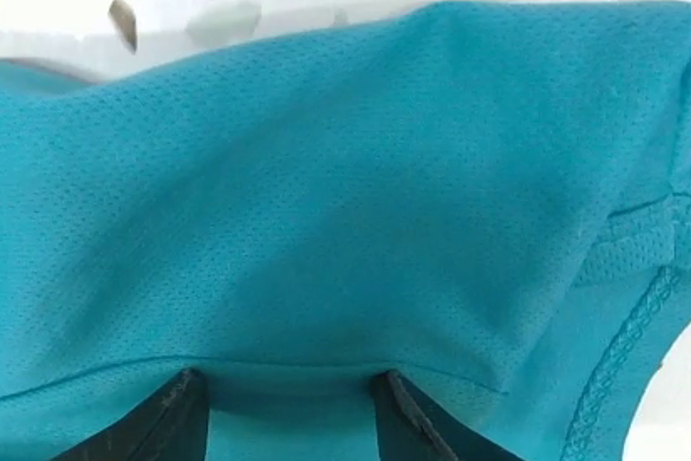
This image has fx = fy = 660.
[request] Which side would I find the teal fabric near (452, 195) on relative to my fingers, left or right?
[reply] Confirmed: right.
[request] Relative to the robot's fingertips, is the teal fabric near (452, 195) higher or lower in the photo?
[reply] The teal fabric near (452, 195) is higher in the photo.
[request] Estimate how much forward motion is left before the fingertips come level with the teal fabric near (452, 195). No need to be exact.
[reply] Still 0.02 m.
